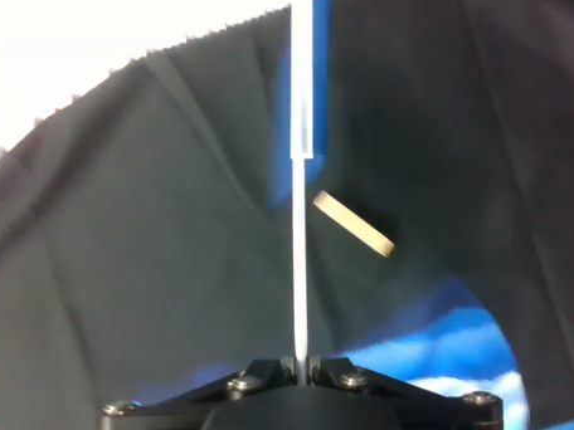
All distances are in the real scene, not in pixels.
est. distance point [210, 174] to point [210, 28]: 13.9 cm.
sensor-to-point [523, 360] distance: 52.9 cm.
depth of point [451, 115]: 53.4 cm.
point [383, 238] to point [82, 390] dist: 31.4 cm.
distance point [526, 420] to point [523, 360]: 5.7 cm.
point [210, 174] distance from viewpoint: 54.2 cm.
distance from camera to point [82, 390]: 54.3 cm.
